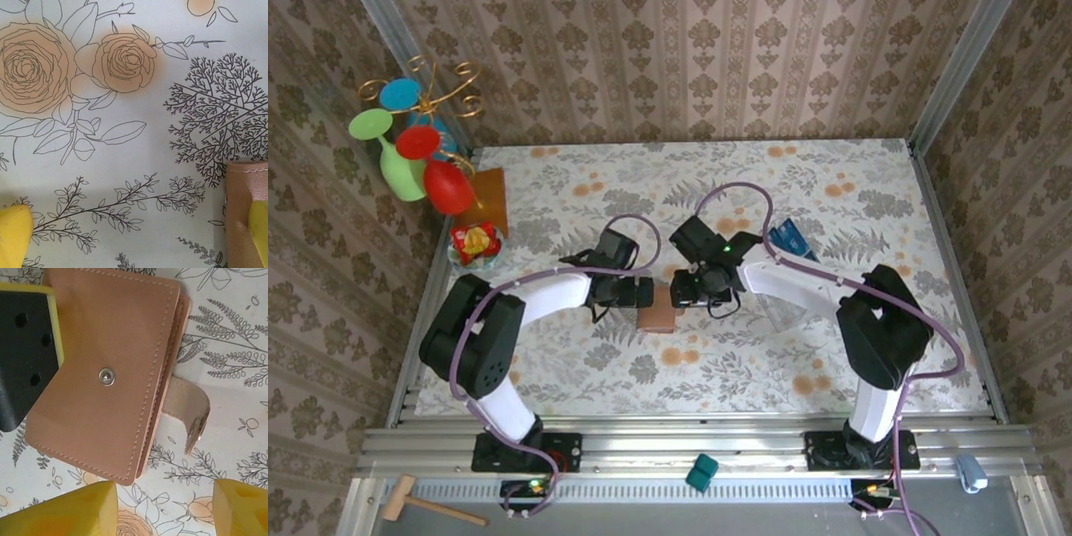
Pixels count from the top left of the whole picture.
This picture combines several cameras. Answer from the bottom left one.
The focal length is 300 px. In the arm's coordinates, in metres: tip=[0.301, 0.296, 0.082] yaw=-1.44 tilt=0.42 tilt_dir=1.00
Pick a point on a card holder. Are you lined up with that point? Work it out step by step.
Card holder: at (110, 373)
Where the gripper would land: (205, 427)
Error right in the picture ≈ -0.043 m
Error up in the picture ≈ 0.030 m
Picture right, in the arm's axes = (cos(yaw), sin(yaw)) = (cos(-1.44), sin(-1.44)) = (0.130, -0.991)
Picture up, in the arm's axes = (-sin(yaw), cos(yaw)) = (0.991, 0.130)
Move = error right × picture right + error up × picture up = -0.043 × (0.130, -0.991) + 0.030 × (0.991, 0.130) = (0.024, 0.047) m
Goal = tip + move = (0.301, 0.296) + (0.024, 0.047) = (0.325, 0.343) m
Length of the move = √(0.024² + 0.047²) = 0.053 m
Lined up (within 0.02 m)? 0.053 ≥ 0.02, so no
